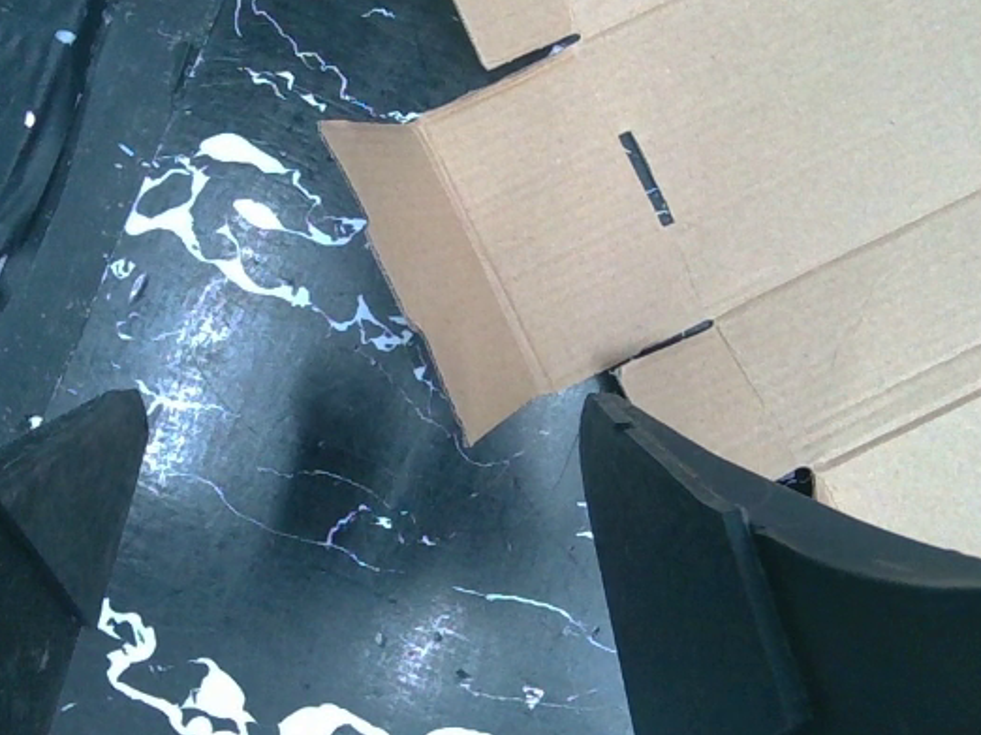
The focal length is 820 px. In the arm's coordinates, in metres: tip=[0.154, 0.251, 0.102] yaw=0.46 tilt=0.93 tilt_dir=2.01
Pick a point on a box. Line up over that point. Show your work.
Box: pixel (842, 155)
Going straight down, the gripper lands at: (361, 393)
Offset right in the picture ≈ 0.142 m
Offset up in the picture ≈ 0.069 m
Picture right, in the arm's axes = (cos(yaw), sin(yaw)) = (cos(0.46), sin(0.46)) = (0.896, 0.444)
Picture up, in the arm's axes = (-sin(yaw), cos(yaw)) = (-0.444, 0.896)
Move = offset right · picture right + offset up · picture up = 0.142 · (0.896, 0.444) + 0.069 · (-0.444, 0.896) = (0.097, 0.125) m
New position = tip + move = (0.154, 0.251) + (0.097, 0.125) = (0.251, 0.376) m
Distance to move = √(0.097² + 0.125²) = 0.158 m
Already lined up (within 0.02 m)? 0.158 ≥ 0.02, so no
